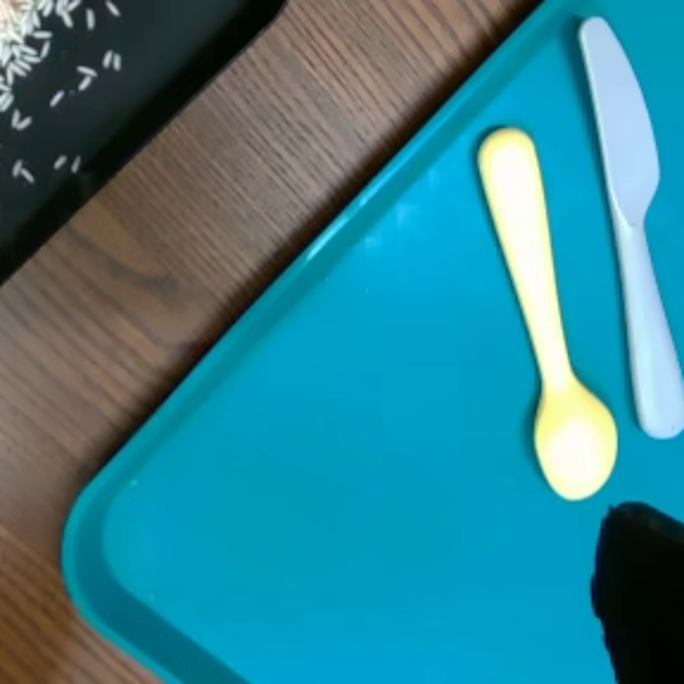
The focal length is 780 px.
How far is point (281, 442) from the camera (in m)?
0.31
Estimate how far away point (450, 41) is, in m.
0.29
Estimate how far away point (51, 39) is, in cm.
27.2
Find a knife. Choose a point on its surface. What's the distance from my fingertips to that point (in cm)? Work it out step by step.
Where the fingertips would meet: pixel (225, 532), depth ≈ 9.5 cm
Knife: pixel (623, 124), depth ≈ 29.5 cm
Ahead = object depth − fingertip depth = 29.5 − 9.5 = 20.0 cm
Right of the fingertips ≈ 15.1 cm
Down from the fingertips ≈ -8.5 cm
Straight-line distance = √(ahead² + right² + down²) = √(20.0² + 15.1² + (-8.5)²) = 26.5 cm
